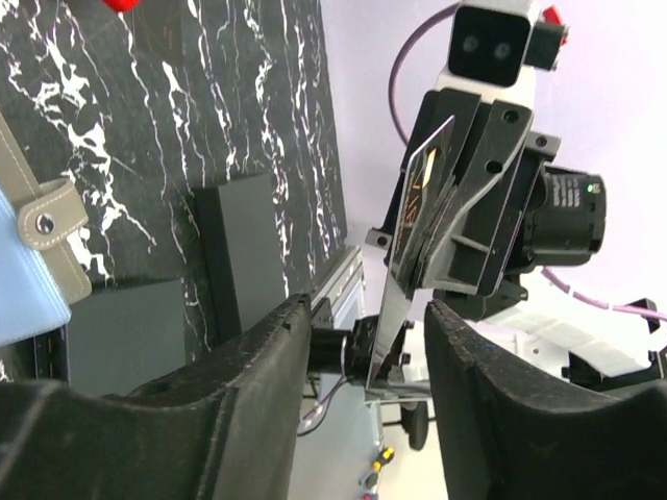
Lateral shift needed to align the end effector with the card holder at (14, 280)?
0.154 metres to the left.
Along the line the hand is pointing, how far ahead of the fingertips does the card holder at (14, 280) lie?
Roughly 0.033 metres.
